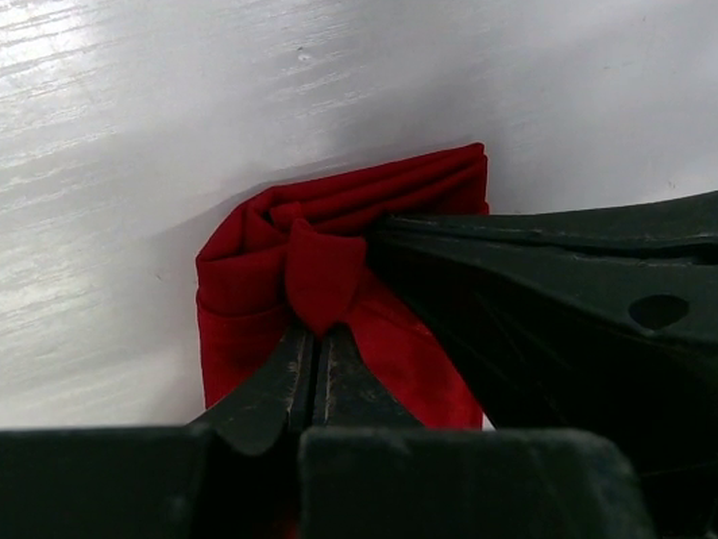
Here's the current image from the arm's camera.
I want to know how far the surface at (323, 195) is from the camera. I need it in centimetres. 13.9 cm
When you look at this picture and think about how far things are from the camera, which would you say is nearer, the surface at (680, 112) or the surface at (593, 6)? the surface at (593, 6)
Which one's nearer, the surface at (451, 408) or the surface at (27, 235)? the surface at (27, 235)
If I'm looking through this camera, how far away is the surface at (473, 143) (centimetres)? 15.1 cm
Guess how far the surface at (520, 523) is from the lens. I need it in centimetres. 3.1 cm
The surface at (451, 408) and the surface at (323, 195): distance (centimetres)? 8.5 cm
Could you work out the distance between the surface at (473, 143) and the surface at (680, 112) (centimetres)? 7.8 cm
